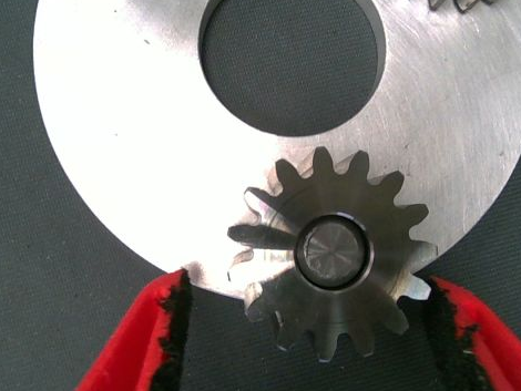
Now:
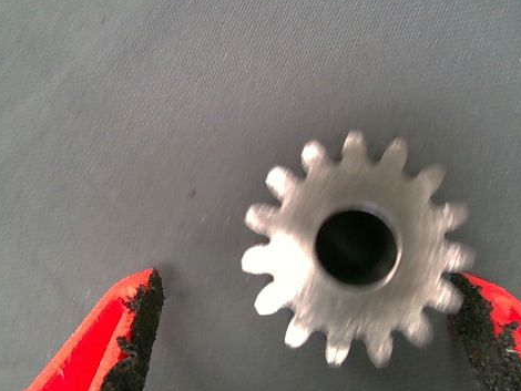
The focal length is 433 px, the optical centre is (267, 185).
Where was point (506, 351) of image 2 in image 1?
on the gripper
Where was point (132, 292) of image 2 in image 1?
on the gripper
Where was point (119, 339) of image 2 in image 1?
on the gripper
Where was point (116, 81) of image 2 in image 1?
out of view
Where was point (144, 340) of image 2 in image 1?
on the gripper
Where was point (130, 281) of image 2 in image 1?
on the gripper
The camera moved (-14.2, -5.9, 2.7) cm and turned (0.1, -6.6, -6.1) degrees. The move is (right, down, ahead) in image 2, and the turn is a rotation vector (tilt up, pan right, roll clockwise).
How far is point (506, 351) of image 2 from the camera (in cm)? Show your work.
Same point in image 1: it moves with the camera, so can't triangulate
Depth by eye ≈ 7.4 cm
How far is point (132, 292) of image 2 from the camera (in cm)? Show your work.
Same point in image 1: it moves with the camera, so can't triangulate
Depth by eye ≈ 8.4 cm
